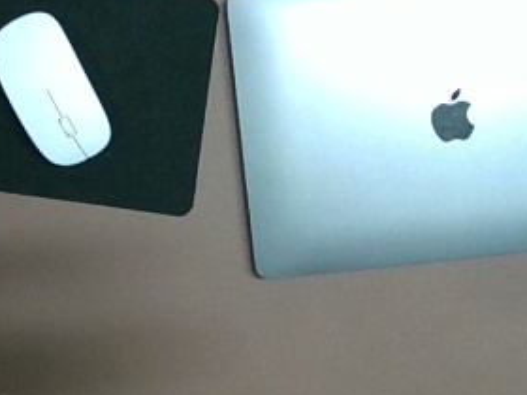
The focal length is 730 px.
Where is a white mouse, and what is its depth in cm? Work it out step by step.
Location: (44, 79)
Opposite edges: (13, 21), (85, 161)
Size in pixels = √((85 - 13)² + (161 - 21)²) = 157 px
Actual size ≈ 11.2 cm
Depth = focal length × actual size / size in pixels = 730 × 11.2 / 157 = 52.1 cm
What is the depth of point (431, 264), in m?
0.54
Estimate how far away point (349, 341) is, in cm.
54.9
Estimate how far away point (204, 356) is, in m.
0.55
